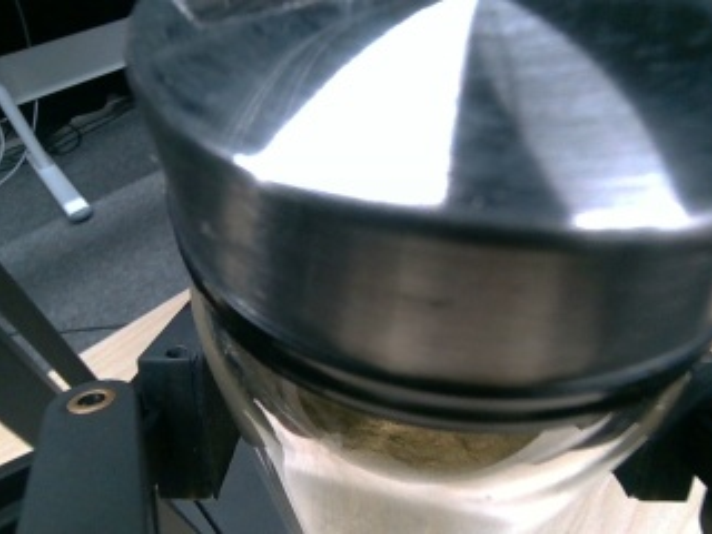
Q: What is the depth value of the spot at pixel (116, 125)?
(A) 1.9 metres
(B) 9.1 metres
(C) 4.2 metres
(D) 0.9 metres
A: A
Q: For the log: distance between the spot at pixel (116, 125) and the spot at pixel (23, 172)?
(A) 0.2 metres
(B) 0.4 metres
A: B
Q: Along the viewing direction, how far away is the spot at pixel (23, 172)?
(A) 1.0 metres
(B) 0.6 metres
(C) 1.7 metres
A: C
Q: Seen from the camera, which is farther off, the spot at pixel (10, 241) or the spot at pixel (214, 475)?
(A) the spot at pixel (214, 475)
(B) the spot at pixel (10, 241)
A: B
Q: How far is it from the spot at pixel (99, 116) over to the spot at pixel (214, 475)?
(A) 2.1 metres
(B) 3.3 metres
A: A
